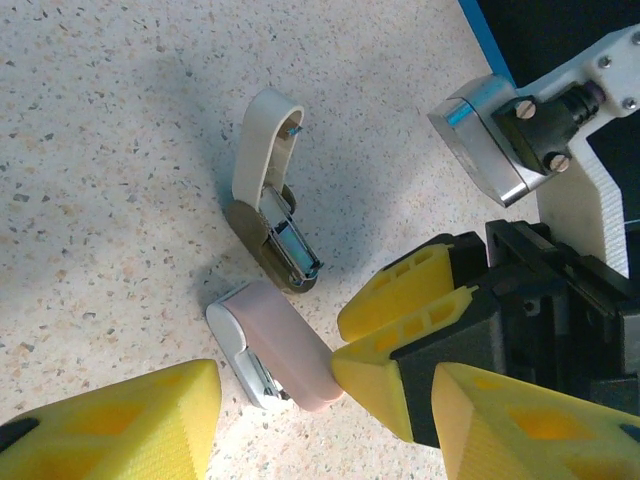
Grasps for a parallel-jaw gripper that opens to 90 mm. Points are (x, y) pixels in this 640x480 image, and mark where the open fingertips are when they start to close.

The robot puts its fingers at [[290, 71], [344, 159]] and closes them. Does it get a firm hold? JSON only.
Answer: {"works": false, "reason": "misses"}

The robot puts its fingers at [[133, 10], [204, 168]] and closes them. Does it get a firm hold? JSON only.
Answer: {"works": false, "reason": "misses"}

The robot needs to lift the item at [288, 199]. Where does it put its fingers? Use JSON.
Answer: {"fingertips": [[202, 64], [307, 227]]}

